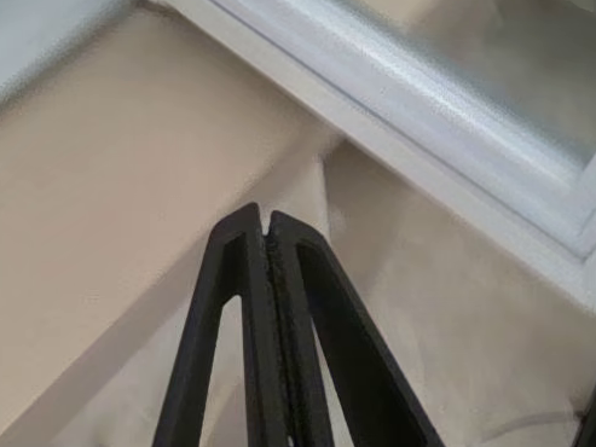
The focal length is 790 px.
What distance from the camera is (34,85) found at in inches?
20.44

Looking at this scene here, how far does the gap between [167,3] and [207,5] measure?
0.037 m

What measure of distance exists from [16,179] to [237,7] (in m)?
0.177

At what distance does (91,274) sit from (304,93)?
0.174 meters

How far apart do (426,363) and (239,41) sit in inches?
40.09

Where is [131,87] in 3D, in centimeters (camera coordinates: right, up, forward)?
(-11.6, 9.4, 53.6)

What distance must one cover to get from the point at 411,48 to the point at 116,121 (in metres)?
0.192

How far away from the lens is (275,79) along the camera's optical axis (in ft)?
1.664

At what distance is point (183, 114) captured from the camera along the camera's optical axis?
529 mm

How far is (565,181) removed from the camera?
0.426m

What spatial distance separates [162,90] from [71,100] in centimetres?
6.3

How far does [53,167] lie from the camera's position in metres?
0.482

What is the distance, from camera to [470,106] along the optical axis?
17.95 inches

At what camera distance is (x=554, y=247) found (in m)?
0.439

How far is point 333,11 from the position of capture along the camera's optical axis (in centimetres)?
49.1

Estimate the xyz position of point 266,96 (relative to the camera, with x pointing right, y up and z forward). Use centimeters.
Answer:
(-2.4, 8.9, 55.3)

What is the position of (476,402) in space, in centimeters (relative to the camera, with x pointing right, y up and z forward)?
(30.5, -31.3, 140.3)

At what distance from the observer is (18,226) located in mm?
451
